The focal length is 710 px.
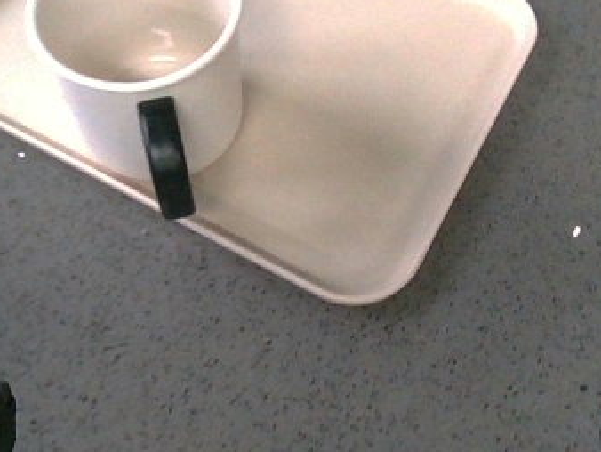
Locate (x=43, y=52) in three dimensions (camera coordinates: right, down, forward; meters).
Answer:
(-0.108, -0.073, 0.291)

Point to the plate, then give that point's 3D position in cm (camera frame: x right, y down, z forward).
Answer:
(393, 79), at (5.1, -8.2, 40.2)

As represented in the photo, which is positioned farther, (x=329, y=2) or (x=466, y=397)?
(x=329, y=2)

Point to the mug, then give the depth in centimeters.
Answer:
[136,34], 37.7 centimeters

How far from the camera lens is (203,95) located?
1.015ft

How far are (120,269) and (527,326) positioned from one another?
196 millimetres

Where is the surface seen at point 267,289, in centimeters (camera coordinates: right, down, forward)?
(-1.6, 3.0, 34.1)

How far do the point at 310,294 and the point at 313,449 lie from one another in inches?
2.86

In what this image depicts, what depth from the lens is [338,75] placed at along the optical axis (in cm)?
40.2

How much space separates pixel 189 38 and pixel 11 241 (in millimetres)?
142

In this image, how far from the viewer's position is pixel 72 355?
0.321 m

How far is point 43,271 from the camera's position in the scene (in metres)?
0.340

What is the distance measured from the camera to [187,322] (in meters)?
0.330

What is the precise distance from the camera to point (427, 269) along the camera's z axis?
349 mm

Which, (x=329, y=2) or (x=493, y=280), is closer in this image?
(x=493, y=280)

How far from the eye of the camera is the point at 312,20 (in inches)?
16.56

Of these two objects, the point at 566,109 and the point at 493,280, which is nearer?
the point at 493,280

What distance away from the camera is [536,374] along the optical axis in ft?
1.070

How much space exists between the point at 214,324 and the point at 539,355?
0.151 m
